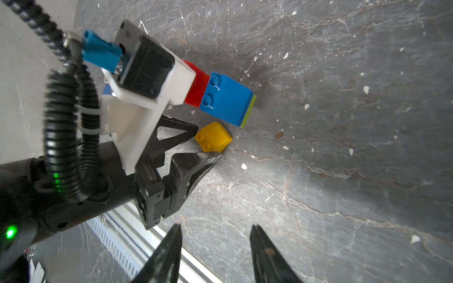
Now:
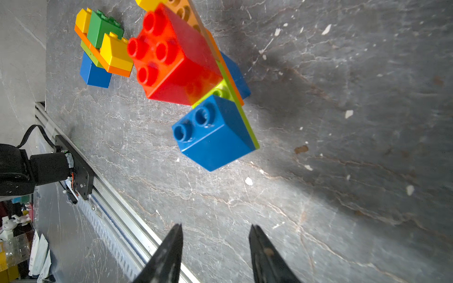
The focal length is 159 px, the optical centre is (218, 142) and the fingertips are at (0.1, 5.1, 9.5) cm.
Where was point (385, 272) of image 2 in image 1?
[347, 216]
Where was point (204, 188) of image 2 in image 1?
[208, 179]
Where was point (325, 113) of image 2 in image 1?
[291, 107]
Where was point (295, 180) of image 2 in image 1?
[278, 159]
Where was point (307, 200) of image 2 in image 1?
[287, 173]
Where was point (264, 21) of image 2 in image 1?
[246, 52]
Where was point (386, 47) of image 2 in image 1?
[321, 63]
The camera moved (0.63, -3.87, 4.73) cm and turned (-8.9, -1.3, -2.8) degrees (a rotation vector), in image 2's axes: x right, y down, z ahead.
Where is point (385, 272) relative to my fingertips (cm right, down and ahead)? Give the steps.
Same point in image 1: (347, 216)
Lens distortion: small
Corrected for the turn = (347, 216) rotated by (8.9, 1.3, 2.8) degrees = (342, 195)
Shift in y = 195 − 272 = -77 px
Pixels from centre = 195 − 142 = 53 px
Depth = (focal length × move down − pixels from centre × move ahead) ÷ shift = (159 × (-3.87) − 53 × 4.73) ÷ (-77) = (-615.33 − 250.69) ÷ (-77) = -866.02 ÷ (-77) = 11.2 cm
Right of the camera ≈ 11.8 cm
Down from the camera ≈ 8.6 cm
From the fingertips = (right, down, depth) − fingertips = (11.8, 8.6, 11.2) − (0.1, 5.1, 9.5) = (11.7, 3.5, 1.7) cm
Between the fingers? no
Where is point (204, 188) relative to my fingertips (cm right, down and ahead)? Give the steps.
Same point in image 1: (208, 179)
Lens distortion: small
Corrected for the turn = (208, 179) rotated by (8.9, 1.3, 2.8) degrees = (211, 153)
Shift in y = 153 − 188 = -35 px
Pixels from centre = 153 − 142 = 11 px
Depth = (focal length × move down − pixels from centre × move ahead) ÷ shift = (159 × (-3.87) − 11 × 4.73) ÷ (-35) = (-615.33 − 52.03) ÷ (-35) = -667.36 ÷ (-35) = 19.1 cm
Right of the camera ≈ -1.6 cm
Down from the camera ≈ 5.2 cm
From the fingertips = (right, down, depth) − fingertips = (-1.6, 5.2, 19.1) − (0.1, 5.1, 9.5) = (-1.7, 0.1, 9.6) cm
Between the fingers? no
